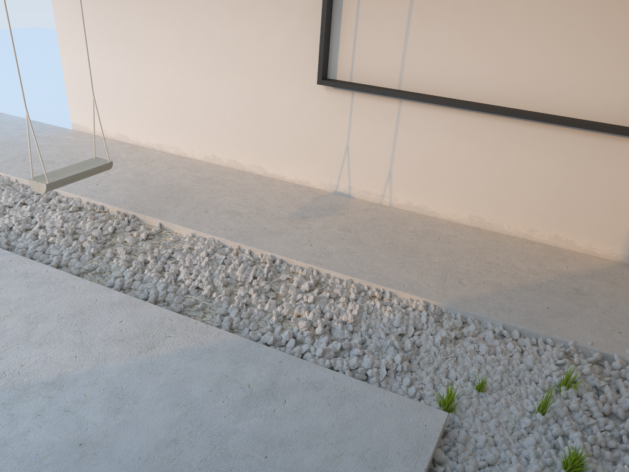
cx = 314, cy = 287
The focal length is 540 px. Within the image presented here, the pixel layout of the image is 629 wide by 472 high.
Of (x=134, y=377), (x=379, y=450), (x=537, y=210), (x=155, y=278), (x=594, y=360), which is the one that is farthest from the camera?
(x=537, y=210)

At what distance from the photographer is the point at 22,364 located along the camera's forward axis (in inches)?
81.1

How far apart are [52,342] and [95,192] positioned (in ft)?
5.86

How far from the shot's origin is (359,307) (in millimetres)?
2678

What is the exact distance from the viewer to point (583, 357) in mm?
2519

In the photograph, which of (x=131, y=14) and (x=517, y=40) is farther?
(x=131, y=14)

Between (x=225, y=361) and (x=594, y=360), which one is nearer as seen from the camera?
(x=225, y=361)

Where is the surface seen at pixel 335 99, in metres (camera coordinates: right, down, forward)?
(0.14, -1.27, 3.67)

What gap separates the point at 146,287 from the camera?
2760 mm

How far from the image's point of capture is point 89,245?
308 centimetres

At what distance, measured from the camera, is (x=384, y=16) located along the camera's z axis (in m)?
3.28

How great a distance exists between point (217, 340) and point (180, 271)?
78 centimetres

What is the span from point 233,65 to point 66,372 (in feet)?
8.81

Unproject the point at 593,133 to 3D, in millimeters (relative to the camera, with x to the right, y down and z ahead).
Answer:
(1580, -874, 3075)

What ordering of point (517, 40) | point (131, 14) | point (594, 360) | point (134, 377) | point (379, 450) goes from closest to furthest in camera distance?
point (379, 450) < point (134, 377) < point (594, 360) < point (517, 40) < point (131, 14)

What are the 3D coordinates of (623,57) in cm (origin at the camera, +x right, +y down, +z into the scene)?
(162, -120, 284)

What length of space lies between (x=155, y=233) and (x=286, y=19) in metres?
1.66

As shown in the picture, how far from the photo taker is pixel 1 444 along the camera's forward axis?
1728 mm

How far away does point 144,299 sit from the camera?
8.74 ft

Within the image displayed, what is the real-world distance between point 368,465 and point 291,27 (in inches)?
116

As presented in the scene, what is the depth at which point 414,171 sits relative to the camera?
11.9ft

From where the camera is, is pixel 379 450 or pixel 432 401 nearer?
pixel 379 450

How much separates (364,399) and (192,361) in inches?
27.2
